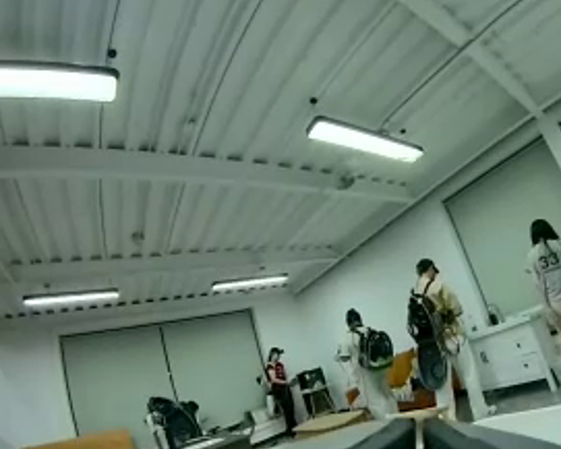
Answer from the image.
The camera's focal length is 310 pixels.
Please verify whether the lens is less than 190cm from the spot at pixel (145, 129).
No
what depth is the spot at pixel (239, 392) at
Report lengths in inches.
209.4
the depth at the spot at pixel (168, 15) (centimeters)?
173.5
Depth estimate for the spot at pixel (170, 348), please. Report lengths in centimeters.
536.6
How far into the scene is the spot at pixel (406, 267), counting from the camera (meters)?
4.171
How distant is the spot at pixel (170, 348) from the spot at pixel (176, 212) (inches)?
117.8
